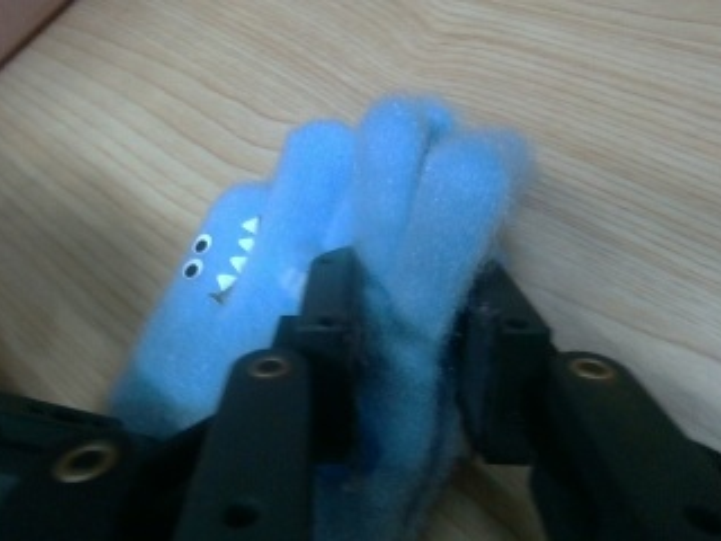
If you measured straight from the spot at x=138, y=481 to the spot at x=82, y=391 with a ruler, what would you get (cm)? Around 8.6 centimeters.
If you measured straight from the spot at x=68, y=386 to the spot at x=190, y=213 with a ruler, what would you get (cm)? Around 5.7 centimeters.
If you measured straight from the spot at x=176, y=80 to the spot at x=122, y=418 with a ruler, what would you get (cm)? Around 11.9 centimeters.
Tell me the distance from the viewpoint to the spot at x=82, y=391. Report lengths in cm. About 12.7 centimeters.
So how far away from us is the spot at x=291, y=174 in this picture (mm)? I'd estimate 99 millimeters.
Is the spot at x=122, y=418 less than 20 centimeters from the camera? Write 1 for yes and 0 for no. 1
